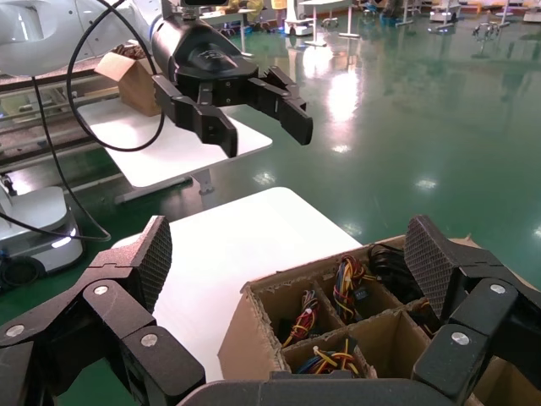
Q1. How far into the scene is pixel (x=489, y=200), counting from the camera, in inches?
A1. 87.2 in.

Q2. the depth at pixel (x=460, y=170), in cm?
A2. 252.7 cm.

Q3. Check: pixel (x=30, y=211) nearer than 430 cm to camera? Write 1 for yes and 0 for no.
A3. 1

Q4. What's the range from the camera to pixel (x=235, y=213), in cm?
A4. 110.2 cm.

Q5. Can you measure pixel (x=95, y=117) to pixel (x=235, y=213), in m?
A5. 1.366 m.

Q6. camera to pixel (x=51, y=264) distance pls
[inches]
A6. 78.2 in.

